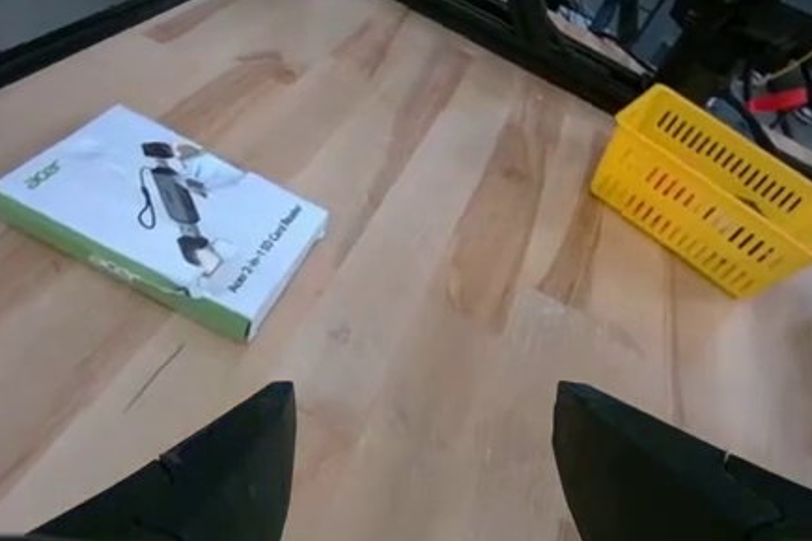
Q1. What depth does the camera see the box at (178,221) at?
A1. 25.1 cm

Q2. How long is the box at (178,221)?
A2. 11.4 cm

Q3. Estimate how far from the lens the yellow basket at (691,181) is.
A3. 37.4 cm

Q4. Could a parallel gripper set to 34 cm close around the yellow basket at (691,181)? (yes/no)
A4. yes

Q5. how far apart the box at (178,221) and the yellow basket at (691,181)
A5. 30.6 cm

